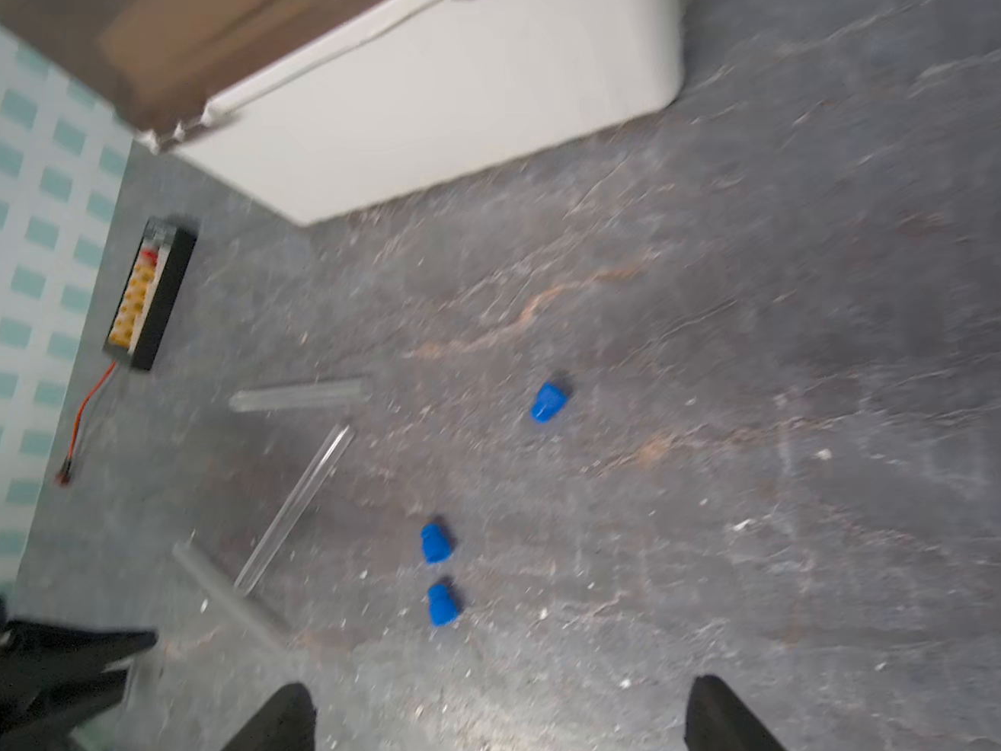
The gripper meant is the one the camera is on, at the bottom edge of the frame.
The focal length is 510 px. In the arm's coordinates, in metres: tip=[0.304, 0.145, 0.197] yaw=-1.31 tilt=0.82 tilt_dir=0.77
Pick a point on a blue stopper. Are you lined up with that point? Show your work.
Blue stopper: pixel (553, 397)
Spot straight below the gripper: (669, 622)
Gap right in the picture ≈ -0.055 m
Gap up in the picture ≈ 0.113 m
Picture right, in the arm's axes = (cos(yaw), sin(yaw)) = (cos(-1.31), sin(-1.31)) = (0.258, -0.966)
Picture up, in the arm's axes = (-sin(yaw), cos(yaw)) = (0.966, 0.258)
Move = gap right × picture right + gap up × picture up = -0.055 × (0.258, -0.966) + 0.113 × (0.966, 0.258) = (0.095, 0.082) m
Goal = tip + move = (0.304, 0.145) + (0.095, 0.082) = (0.399, 0.227) m
Distance to move = √(0.095² + 0.082²) = 0.125 m
Lined up (within 0.02 m)? 0.125 ≥ 0.02, so no
